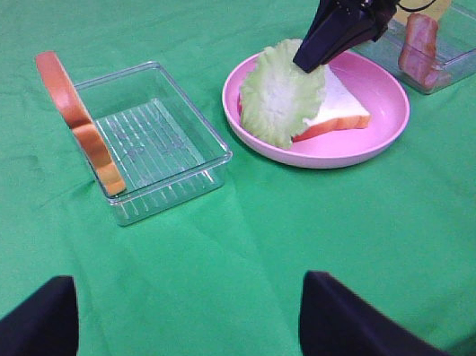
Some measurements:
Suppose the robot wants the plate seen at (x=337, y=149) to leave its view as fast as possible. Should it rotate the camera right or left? left
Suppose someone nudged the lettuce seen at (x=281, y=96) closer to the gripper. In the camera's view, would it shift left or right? left
